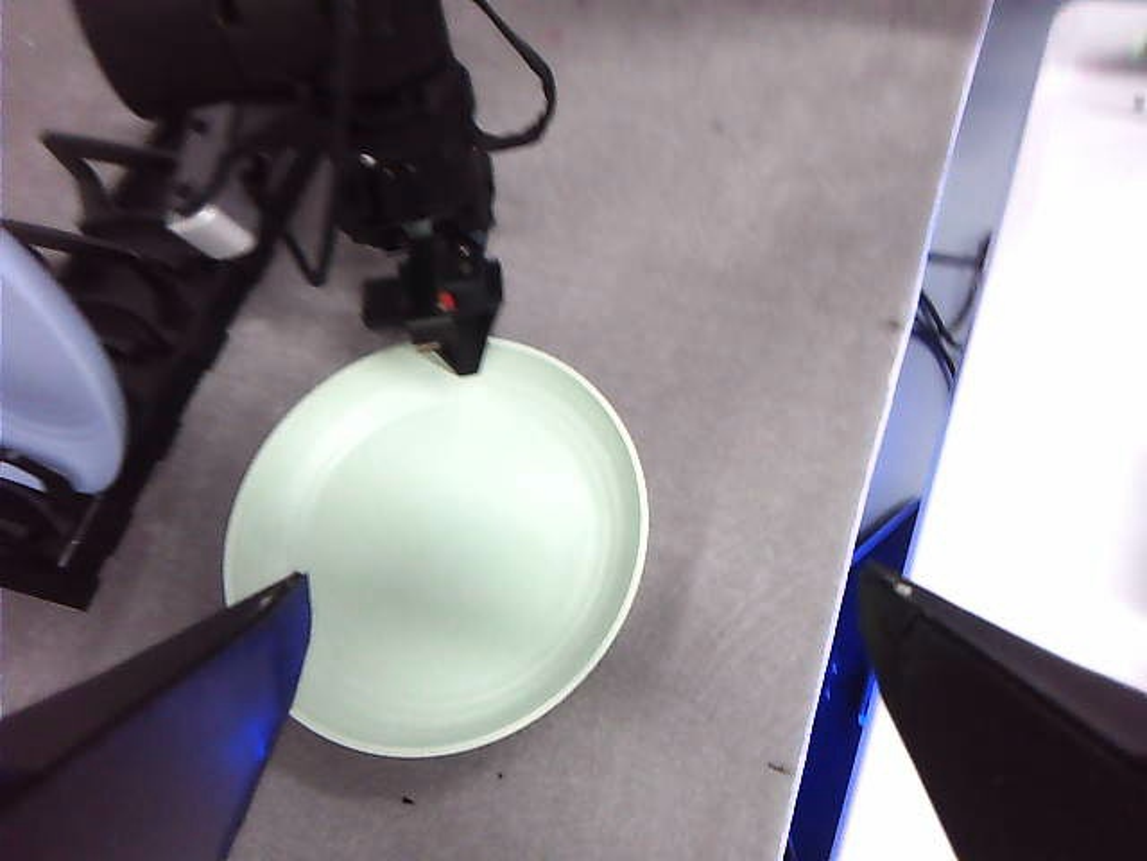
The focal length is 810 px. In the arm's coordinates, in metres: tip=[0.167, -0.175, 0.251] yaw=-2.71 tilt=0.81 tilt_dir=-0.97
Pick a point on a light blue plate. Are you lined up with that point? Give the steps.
Light blue plate: pixel (54, 359)
Where the gripper would land, going straight down: (694, 730)
Gap right in the image ≈ -0.251 m
Gap up in the image ≈ 0.145 m
Image right, in the arm's axes = (cos(yaw), sin(yaw)) = (cos(-2.71), sin(-2.71)) = (-0.908, -0.418)
Image up, in the arm's axes = (-sin(yaw), cos(yaw)) = (0.418, -0.908)
Move = gap right × image right + gap up × image up = -0.251 × (-0.908, -0.418) + 0.145 × (0.418, -0.908) = (0.289, -0.027) m
Target = tip + move = (0.167, -0.175) + (0.289, -0.027) = (0.456, -0.202) m
Length of the move = √(0.289² + (-0.027)²) = 0.290 m
Lined up (within 0.02 m)? 0.290 ≥ 0.02, so no
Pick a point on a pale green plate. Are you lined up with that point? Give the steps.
Pale green plate: pixel (439, 540)
Where the gripper would land, going straight down: (694, 730)
Gap right in the image ≈ -0.117 m
Gap up in the image ≈ 0.089 m
Image right, in the arm's axes = (cos(yaw), sin(yaw)) = (cos(-2.71), sin(-2.71)) = (-0.908, -0.418)
Image up, in the arm's axes = (-sin(yaw), cos(yaw)) = (0.418, -0.908)
Move = gap right × image right + gap up × image up = -0.117 × (-0.908, -0.418) + 0.089 × (0.418, -0.908) = (0.143, -0.032) m
Target = tip + move = (0.167, -0.175) + (0.143, -0.032) = (0.310, -0.207) m
Length of the move = √(0.143² + (-0.032)²) = 0.147 m
Lined up (within 0.02 m)? 0.147 ≥ 0.02, so no
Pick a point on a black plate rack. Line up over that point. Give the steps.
Black plate rack: pixel (126, 289)
Where the gripper would land, going straight down: (694, 730)
Gap right in the image ≈ -0.290 m
Gap up in the image ≈ 0.231 m
Image right, in the arm's axes = (cos(yaw), sin(yaw)) = (cos(-2.71), sin(-2.71)) = (-0.908, -0.418)
Image up, in the arm's axes = (-sin(yaw), cos(yaw)) = (0.418, -0.908)
Move = gap right × image right + gap up × image up = -0.290 × (-0.908, -0.418) + 0.231 × (0.418, -0.908) = (0.360, -0.089) m
Target = tip + move = (0.167, -0.175) + (0.360, -0.089) = (0.527, -0.264) m
Length of the move = √(0.360² + (-0.089)²) = 0.371 m
Lined up to begin with (within 0.02 m)? 0.371 ≥ 0.02, so no
